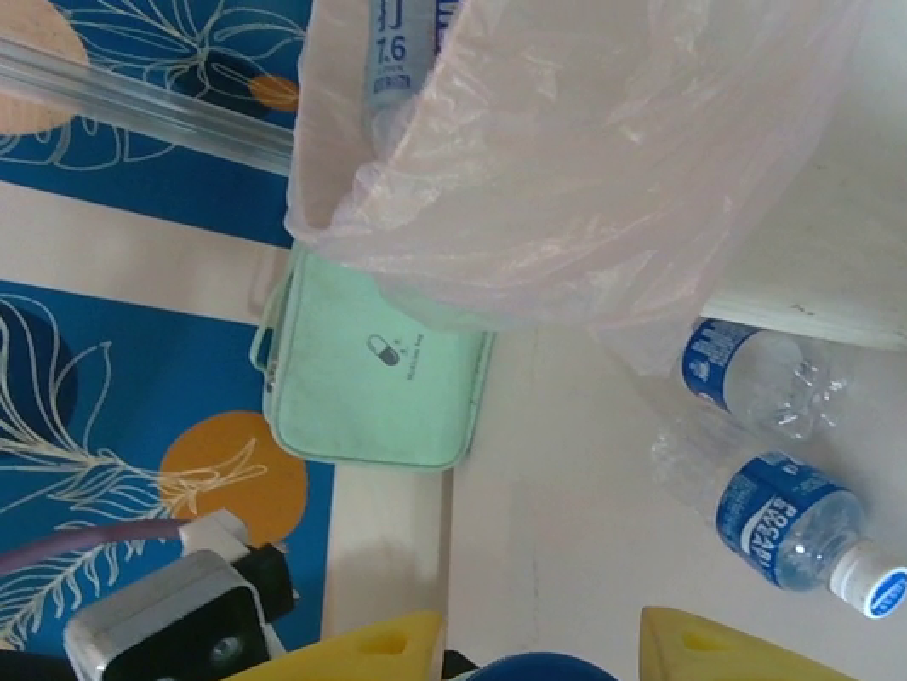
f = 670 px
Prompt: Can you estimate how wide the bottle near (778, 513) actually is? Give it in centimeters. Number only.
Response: 5.8

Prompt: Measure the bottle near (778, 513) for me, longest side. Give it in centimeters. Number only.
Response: 15.7

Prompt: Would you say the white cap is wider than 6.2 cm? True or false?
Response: False.

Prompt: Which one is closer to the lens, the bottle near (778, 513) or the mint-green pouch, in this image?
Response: bottle

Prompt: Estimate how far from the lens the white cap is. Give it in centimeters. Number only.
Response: 30.4

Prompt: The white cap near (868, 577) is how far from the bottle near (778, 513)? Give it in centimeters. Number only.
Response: 4.9

